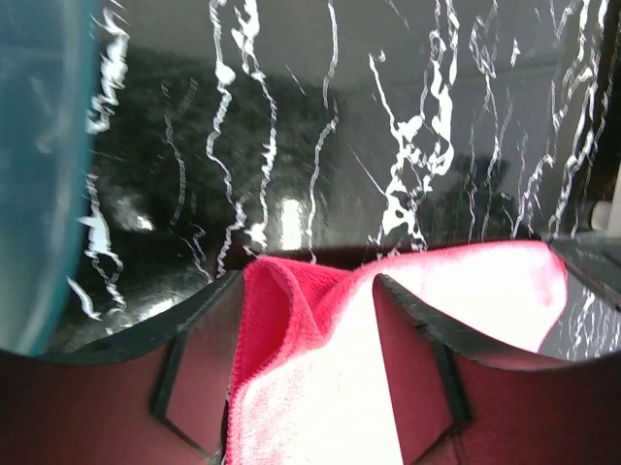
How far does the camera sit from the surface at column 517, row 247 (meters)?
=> approximately 0.294 meters
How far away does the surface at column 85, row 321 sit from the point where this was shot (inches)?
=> approximately 5.6 inches
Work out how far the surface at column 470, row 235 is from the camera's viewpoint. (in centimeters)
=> approximately 27.3 centimeters
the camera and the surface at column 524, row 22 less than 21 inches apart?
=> yes
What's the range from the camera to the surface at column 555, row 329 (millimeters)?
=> approximately 405 millimeters
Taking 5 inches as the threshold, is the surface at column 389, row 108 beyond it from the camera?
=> yes
